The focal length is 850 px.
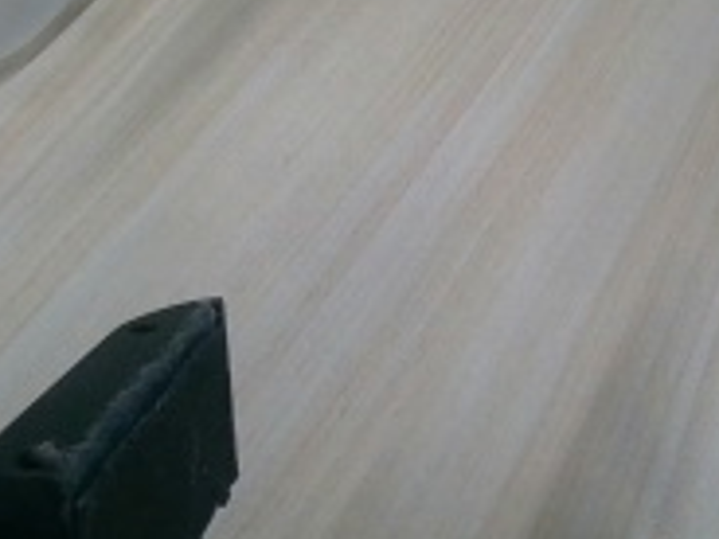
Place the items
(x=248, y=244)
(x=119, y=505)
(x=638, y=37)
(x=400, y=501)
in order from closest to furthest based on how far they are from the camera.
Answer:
(x=119, y=505)
(x=400, y=501)
(x=248, y=244)
(x=638, y=37)

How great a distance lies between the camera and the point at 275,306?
15.3 centimetres

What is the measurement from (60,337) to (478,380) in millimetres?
71

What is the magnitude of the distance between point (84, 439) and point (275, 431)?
0.252 feet

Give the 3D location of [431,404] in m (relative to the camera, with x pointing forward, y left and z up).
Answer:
(0.144, -0.013, -0.023)

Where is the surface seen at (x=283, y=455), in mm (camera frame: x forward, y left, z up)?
(140, 12, -30)

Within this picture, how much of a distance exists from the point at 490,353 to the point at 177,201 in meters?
0.06

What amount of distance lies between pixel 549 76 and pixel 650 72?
0.02 meters

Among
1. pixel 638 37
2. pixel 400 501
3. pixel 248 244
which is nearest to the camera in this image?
pixel 400 501

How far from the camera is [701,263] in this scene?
15.8cm

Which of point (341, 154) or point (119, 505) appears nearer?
point (119, 505)

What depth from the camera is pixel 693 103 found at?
17.6 cm

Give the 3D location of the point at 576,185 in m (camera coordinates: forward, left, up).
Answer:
(0.166, -0.044, 0.017)

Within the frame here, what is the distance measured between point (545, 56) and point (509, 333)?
0.220 ft

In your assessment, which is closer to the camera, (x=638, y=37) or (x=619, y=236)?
(x=619, y=236)

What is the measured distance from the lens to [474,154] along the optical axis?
0.555 ft

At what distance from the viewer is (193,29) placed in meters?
0.18

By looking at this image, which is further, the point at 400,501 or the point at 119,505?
the point at 400,501

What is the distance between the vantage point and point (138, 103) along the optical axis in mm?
173

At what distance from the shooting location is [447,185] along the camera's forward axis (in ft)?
0.54

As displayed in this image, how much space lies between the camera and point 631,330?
0.15 metres

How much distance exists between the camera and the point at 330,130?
171 mm
